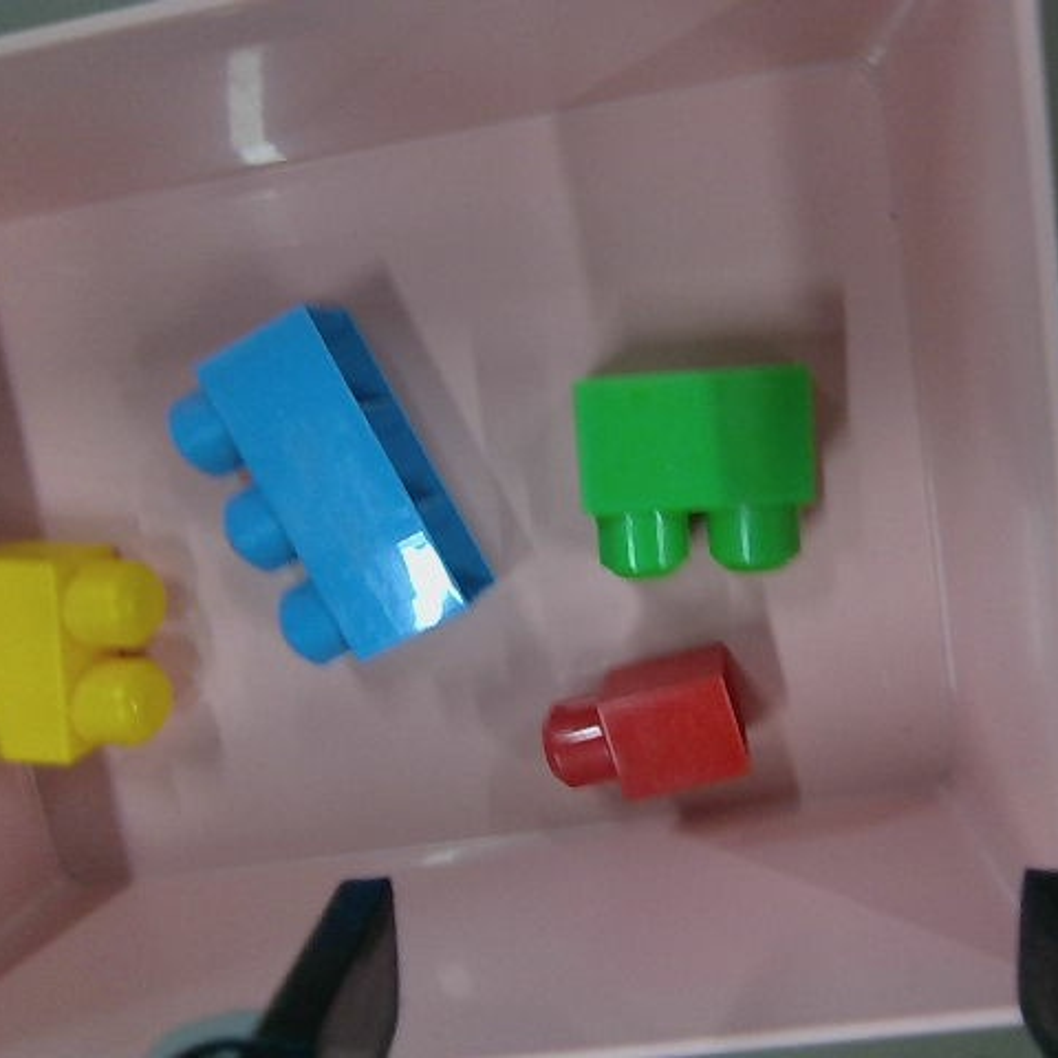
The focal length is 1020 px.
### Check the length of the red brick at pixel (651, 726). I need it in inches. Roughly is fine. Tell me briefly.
Maybe 2 inches.

